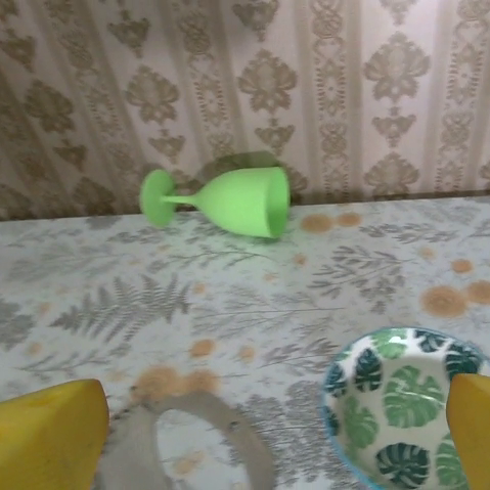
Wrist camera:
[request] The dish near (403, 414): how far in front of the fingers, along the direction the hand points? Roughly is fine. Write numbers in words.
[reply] fifteen centimetres
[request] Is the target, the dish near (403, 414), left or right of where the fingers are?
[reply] right
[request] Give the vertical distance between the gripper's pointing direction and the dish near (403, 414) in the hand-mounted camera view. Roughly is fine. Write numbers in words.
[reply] down by seventeen centimetres
